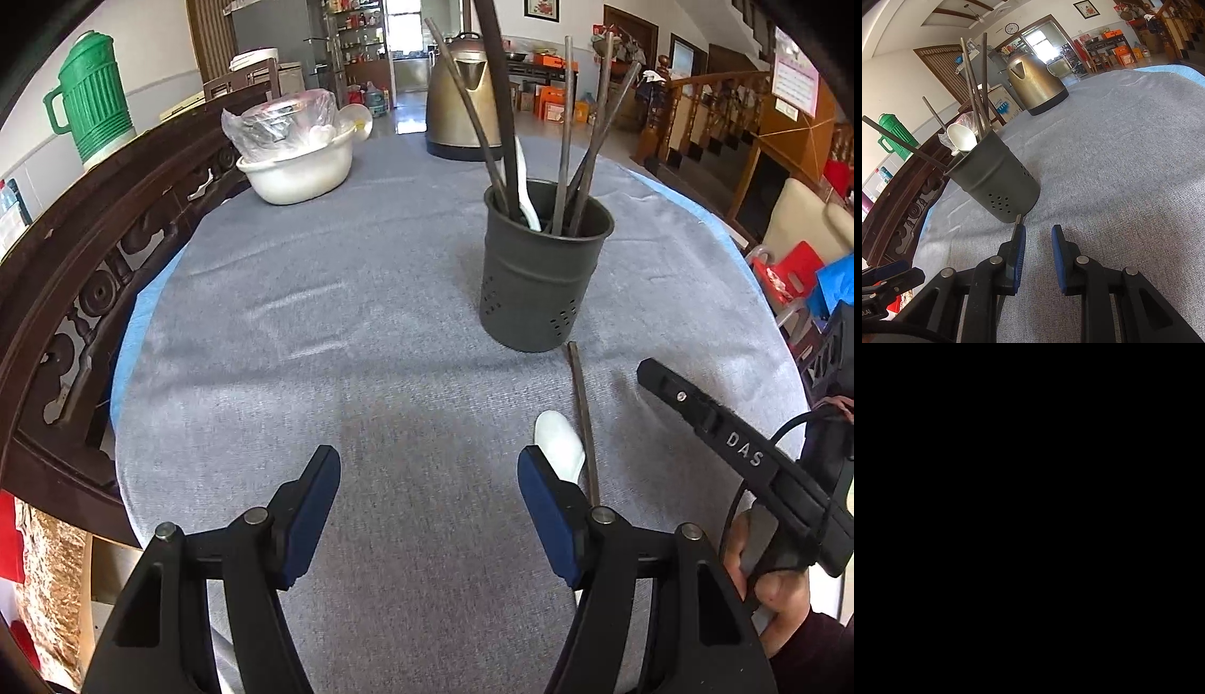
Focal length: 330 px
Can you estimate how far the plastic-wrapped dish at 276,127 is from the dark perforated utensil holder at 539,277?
37.7 centimeters
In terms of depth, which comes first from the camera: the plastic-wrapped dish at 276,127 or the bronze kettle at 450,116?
the plastic-wrapped dish
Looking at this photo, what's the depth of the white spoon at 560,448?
18.6 centimeters
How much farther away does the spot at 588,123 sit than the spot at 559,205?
274.6 centimeters
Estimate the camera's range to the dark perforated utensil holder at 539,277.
17.7 centimeters
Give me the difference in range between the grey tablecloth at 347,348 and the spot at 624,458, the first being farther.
6.2 centimeters
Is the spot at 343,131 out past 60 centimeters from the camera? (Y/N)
N
